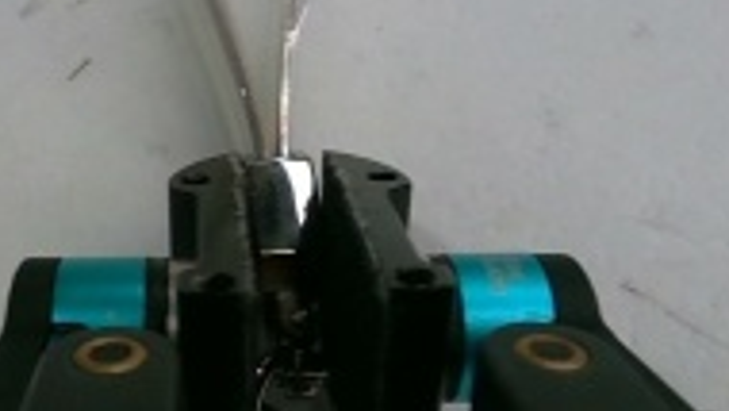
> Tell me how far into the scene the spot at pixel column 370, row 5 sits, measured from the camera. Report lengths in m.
Maybe 0.135 metres.
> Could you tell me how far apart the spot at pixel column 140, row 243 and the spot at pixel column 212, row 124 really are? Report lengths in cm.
It comes to 2.1 centimetres.
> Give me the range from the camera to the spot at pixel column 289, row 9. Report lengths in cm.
The depth is 13.2 centimetres.
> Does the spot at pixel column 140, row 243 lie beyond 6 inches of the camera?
No.
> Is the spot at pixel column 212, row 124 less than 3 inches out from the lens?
No.
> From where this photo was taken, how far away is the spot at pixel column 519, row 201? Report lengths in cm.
About 12.2 centimetres.
